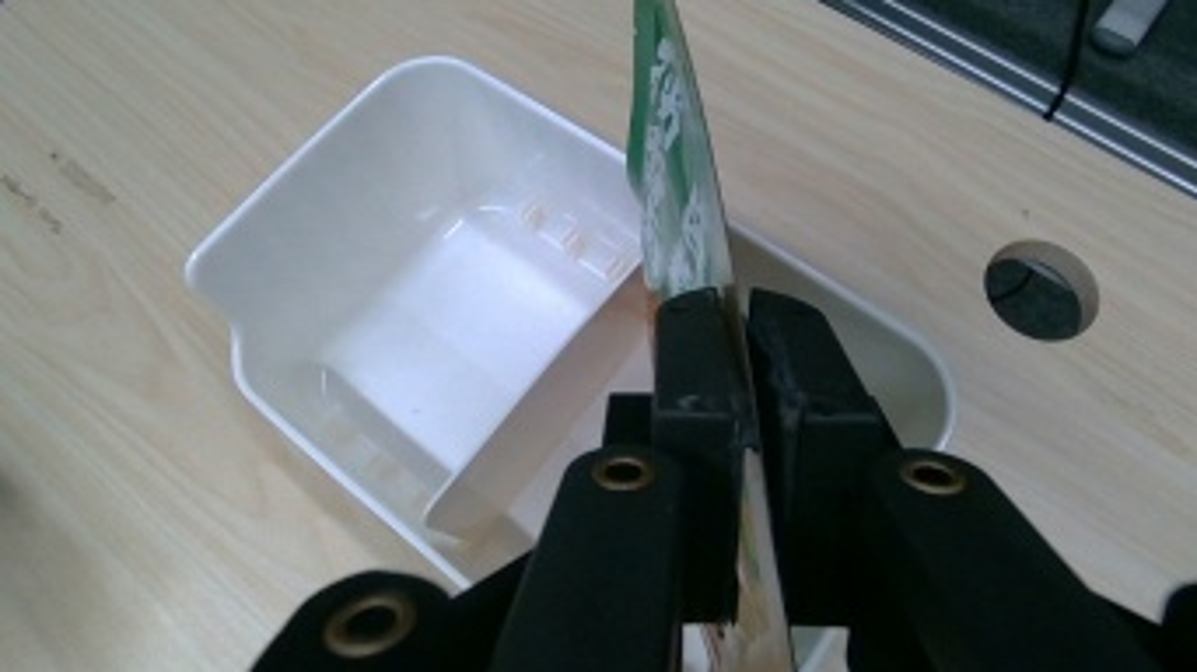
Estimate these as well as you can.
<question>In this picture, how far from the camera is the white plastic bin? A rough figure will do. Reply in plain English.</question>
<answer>Close to 34 cm.</answer>
